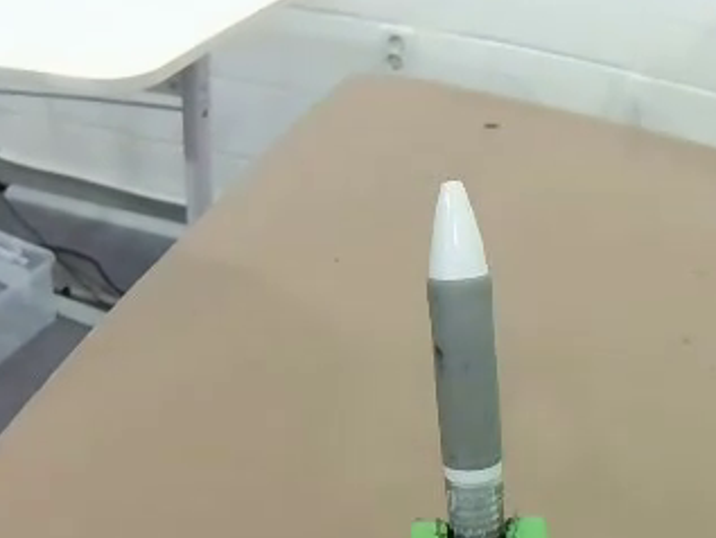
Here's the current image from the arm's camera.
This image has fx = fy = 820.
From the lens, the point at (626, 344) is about 0.428 m away.
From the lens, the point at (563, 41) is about 1.602 m away.
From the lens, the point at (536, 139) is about 0.638 m away.
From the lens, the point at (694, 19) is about 1.469 m away.
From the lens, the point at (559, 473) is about 0.350 m away.
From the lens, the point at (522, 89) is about 1.690 m away.
